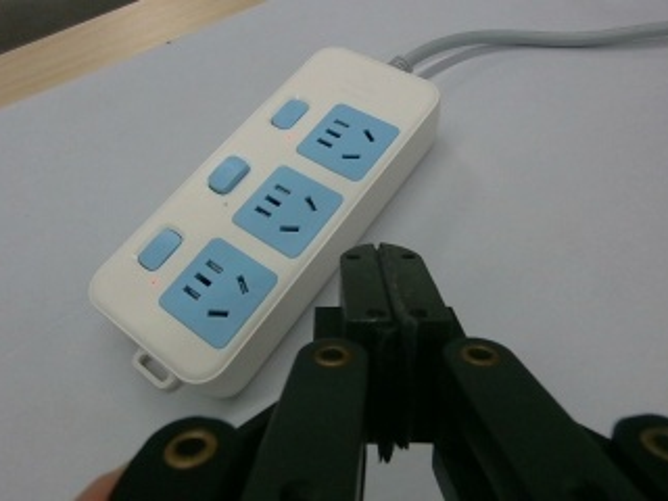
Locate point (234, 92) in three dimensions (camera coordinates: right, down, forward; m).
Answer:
(-0.058, -0.092, 0.264)

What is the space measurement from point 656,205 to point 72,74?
14.59 inches

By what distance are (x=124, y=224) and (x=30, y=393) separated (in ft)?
0.277

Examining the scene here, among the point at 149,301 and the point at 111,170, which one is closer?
the point at 149,301

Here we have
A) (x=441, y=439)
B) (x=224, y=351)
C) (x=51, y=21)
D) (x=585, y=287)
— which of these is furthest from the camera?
(x=51, y=21)

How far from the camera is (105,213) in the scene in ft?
0.756

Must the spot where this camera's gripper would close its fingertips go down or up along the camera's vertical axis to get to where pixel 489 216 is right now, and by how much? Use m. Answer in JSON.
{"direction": "up", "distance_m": 0.023}

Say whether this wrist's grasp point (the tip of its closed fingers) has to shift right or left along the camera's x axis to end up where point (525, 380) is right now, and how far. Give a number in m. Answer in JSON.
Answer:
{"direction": "right", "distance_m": 0.017}

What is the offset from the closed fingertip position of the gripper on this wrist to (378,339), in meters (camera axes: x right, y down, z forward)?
(-0.003, 0.008, -0.033)

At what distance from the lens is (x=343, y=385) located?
0.065 meters

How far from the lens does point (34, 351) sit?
7.77 inches

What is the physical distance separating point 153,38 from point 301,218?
24.4 cm

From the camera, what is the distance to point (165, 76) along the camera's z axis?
278 millimetres

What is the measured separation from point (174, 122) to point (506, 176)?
18.2cm

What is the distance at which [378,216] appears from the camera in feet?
0.691

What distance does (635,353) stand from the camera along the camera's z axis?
0.168 metres

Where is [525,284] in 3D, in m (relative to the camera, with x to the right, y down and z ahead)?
(0.079, 0.014, 0.187)

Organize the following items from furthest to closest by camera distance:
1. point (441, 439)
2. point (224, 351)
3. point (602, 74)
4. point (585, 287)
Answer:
point (602, 74), point (585, 287), point (224, 351), point (441, 439)

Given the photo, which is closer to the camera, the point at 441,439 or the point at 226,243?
the point at 441,439

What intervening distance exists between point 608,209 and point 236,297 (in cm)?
16.5

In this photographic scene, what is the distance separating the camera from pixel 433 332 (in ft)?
0.261

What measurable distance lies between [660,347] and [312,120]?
168 millimetres

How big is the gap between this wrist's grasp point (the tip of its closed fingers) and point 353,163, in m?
0.088

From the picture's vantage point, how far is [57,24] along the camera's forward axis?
1.740 m

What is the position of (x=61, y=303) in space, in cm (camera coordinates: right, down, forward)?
(-12.4, 2.4, 20.7)

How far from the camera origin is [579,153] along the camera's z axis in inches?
8.49

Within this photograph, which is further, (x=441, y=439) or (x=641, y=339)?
(x=641, y=339)
